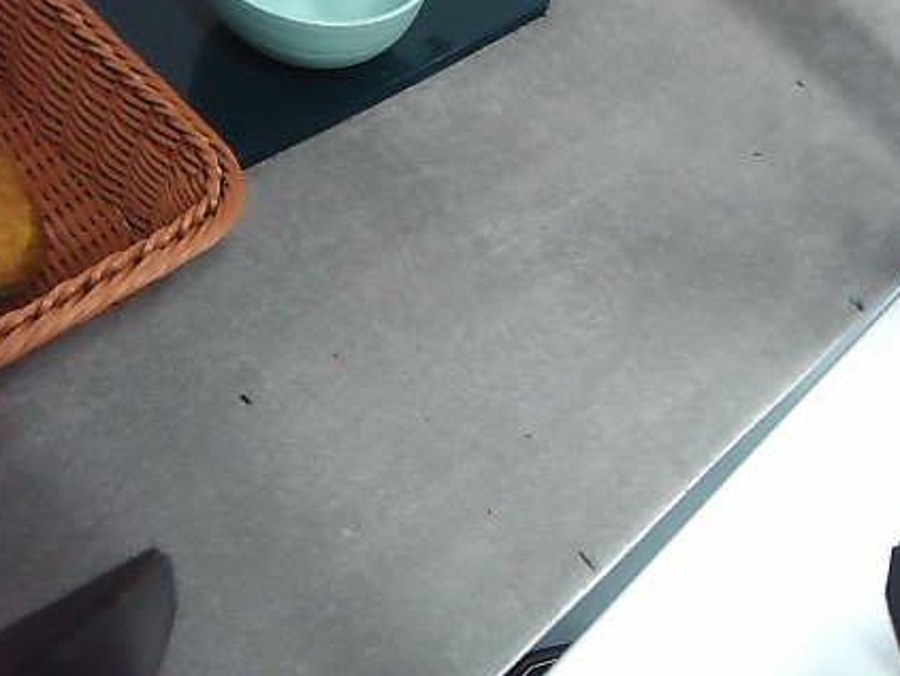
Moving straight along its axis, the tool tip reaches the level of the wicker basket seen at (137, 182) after 12 inches.
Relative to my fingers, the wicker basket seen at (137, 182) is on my left.
